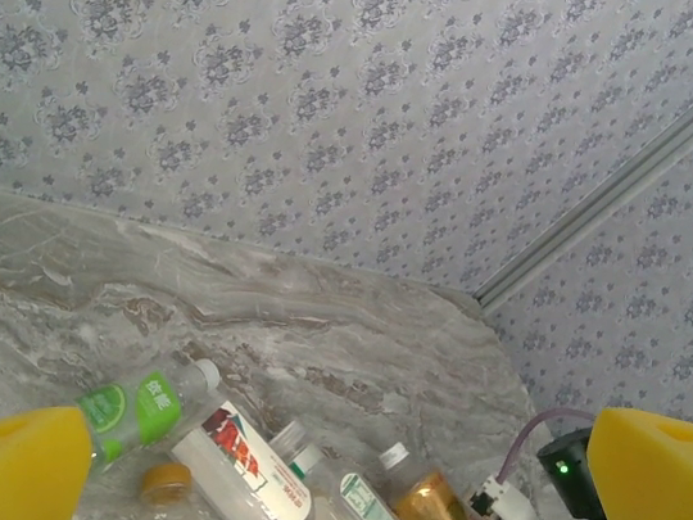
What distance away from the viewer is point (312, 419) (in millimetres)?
583

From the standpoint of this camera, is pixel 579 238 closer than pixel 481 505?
No

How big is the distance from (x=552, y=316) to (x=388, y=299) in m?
0.353

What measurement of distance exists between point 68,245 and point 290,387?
0.966 feet

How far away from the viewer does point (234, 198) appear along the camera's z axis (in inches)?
26.19

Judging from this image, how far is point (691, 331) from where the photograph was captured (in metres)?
0.793

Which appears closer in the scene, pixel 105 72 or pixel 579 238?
pixel 105 72

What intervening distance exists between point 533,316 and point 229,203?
0.651 m

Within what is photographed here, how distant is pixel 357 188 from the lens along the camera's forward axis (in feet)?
2.373

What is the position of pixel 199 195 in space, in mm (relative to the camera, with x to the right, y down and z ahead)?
(-190, -83, 643)

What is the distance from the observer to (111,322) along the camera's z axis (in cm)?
50.8

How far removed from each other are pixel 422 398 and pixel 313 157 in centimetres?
37.2

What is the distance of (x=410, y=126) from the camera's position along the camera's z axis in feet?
2.180

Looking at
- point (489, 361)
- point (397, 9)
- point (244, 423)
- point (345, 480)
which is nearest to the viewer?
point (244, 423)

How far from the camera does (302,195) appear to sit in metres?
0.700

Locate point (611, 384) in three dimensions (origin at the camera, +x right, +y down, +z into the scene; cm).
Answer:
(45.0, 21.1, 86.9)

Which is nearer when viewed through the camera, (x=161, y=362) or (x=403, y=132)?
(x=161, y=362)

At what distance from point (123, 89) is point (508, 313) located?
32.82 inches

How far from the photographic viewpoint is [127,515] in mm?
405

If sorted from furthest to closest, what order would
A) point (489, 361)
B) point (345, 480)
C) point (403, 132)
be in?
point (489, 361) > point (403, 132) > point (345, 480)

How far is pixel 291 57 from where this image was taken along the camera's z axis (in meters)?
0.537

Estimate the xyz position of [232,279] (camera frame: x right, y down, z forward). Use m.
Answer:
(-0.148, 0.025, 0.654)

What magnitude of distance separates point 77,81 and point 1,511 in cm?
51.4
